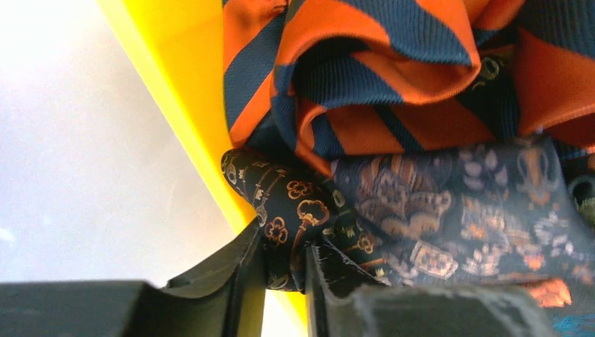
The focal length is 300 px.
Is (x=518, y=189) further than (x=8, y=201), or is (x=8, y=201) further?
(x=8, y=201)

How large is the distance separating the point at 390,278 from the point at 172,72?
0.122 meters

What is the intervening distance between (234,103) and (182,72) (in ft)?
0.084

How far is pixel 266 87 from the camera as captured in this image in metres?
0.127

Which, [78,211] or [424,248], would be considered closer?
[424,248]

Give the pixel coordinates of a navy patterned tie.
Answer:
[449, 210]

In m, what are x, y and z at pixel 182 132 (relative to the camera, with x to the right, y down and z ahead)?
(-0.054, -0.017, 0.138)

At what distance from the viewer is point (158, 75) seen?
122 mm

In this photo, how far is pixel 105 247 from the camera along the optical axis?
0.155 m

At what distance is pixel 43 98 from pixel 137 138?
0.044 meters

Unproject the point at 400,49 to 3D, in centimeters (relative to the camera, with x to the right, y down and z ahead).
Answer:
(2.6, -3.2, 7.9)

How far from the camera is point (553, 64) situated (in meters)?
0.069

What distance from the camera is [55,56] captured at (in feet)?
0.432

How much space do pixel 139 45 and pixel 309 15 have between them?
72 millimetres

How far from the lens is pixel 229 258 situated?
0.291 feet

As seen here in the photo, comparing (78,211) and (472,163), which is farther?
(78,211)

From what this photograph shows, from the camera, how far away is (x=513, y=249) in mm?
91

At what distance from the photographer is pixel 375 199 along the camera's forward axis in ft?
0.347
